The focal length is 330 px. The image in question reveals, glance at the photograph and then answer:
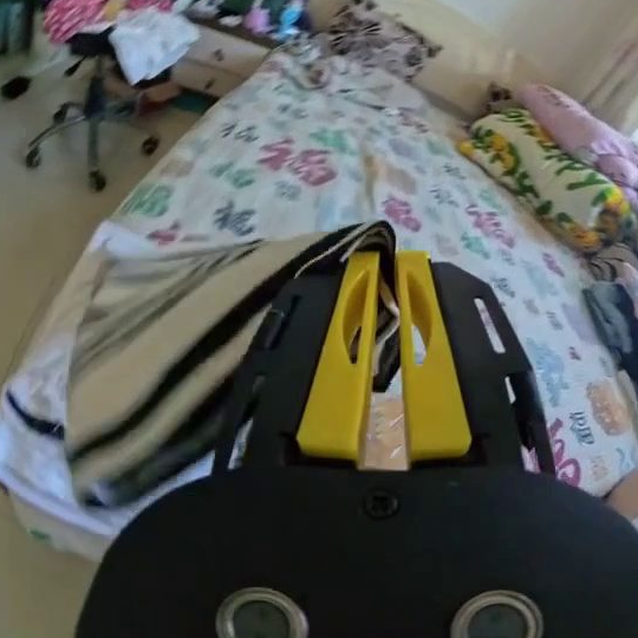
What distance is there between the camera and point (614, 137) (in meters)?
1.124

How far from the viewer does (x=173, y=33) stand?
1027mm

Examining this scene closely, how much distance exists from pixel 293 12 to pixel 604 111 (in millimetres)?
2431

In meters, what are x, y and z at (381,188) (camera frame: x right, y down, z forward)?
(0.202, -0.439, 1.043)

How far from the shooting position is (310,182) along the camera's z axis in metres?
0.924

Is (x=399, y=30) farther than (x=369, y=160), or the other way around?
(x=399, y=30)

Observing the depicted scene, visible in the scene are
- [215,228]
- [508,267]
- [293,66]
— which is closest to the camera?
[215,228]

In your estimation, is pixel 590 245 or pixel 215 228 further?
pixel 590 245

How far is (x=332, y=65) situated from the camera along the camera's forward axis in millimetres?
1516

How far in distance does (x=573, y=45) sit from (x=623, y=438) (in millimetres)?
3089

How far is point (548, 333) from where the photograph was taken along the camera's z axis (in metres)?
0.898

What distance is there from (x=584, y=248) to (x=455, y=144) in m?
0.992

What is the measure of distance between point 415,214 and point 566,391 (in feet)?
2.424

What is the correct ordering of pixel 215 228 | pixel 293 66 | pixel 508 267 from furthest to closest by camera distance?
1. pixel 293 66
2. pixel 508 267
3. pixel 215 228

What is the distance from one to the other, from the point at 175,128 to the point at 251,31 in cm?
78.7

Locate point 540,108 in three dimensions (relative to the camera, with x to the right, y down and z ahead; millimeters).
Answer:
(1399, -1322, 1487)

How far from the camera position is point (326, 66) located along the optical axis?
1495 mm

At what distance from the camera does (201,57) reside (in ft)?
5.233

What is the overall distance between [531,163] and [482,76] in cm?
120.0

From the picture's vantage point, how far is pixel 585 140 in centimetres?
118.8

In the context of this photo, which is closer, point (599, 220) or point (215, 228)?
point (215, 228)

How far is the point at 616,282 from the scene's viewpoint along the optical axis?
3.434ft

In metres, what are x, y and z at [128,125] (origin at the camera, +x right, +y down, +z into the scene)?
(-1.198, -1.036, 1.595)
